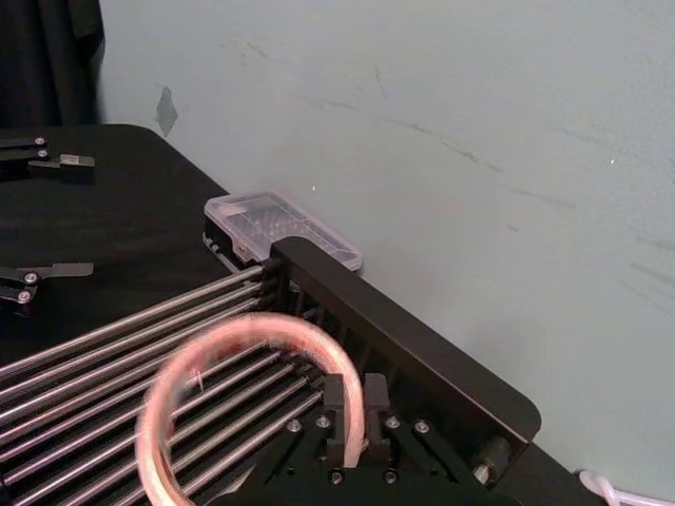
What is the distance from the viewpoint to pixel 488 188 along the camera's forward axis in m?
0.305

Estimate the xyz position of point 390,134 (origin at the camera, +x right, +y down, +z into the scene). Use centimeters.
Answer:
(4.3, -10.7, 35.5)

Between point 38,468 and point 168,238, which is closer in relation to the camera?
point 38,468

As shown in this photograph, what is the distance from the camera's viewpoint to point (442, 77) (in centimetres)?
30.8

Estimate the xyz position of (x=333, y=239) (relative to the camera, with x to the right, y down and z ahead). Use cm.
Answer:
(-0.6, -2.0, 42.0)

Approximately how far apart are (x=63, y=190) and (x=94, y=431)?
1.177 ft

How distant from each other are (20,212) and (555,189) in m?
0.512

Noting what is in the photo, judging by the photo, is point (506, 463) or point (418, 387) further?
point (418, 387)

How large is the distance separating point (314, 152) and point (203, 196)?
0.643ft

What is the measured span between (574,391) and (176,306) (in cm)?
28.6

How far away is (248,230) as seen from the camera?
40.5cm

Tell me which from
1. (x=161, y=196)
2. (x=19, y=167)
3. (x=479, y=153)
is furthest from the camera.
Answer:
(x=161, y=196)

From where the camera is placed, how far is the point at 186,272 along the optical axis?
0.410 m

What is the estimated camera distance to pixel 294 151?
0.454 m

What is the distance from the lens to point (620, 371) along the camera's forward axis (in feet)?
0.897

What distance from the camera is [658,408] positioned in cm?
26.3

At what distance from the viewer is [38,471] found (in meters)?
0.229

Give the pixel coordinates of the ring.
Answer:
(249, 392)
